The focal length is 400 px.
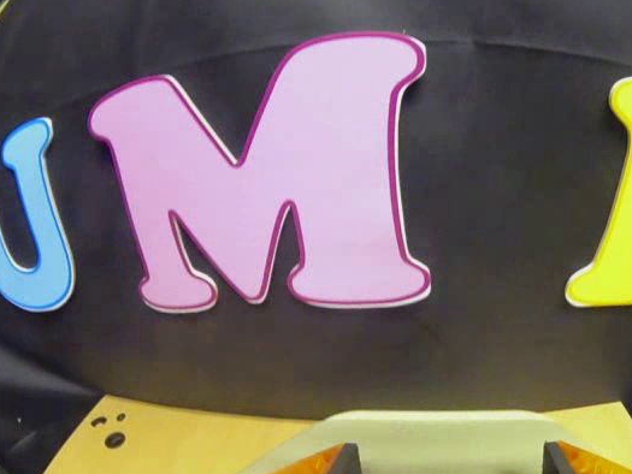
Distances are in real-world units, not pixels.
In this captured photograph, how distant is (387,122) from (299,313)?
0.246 m

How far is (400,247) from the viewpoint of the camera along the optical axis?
35.7cm

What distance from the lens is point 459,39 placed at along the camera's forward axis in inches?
10.47

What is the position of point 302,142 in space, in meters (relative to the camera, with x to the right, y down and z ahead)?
(-0.016, -0.093, 0.332)

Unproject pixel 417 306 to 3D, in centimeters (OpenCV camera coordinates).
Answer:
(10.5, 8.2, 38.9)

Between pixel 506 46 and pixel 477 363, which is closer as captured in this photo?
pixel 506 46

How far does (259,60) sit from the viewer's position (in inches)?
12.21

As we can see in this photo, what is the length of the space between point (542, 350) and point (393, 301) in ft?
0.673

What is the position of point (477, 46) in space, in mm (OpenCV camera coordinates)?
(114, -184, 264)

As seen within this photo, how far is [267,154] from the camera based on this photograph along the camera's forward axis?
0.343 m

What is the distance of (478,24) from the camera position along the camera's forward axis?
0.840 ft

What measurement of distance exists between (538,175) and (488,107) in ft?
0.273

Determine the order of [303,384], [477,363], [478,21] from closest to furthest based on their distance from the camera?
1. [478,21]
2. [477,363]
3. [303,384]

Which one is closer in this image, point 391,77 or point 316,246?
point 391,77

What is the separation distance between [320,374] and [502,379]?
241 mm

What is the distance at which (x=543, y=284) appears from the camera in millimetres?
345

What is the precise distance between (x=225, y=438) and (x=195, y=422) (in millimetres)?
96

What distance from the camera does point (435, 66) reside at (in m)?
0.281

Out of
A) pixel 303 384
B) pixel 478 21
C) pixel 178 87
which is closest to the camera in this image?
pixel 478 21

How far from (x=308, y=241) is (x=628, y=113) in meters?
0.327

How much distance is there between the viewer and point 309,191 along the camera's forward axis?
0.351m

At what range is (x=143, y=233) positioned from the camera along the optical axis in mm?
414

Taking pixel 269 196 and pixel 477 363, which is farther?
pixel 477 363
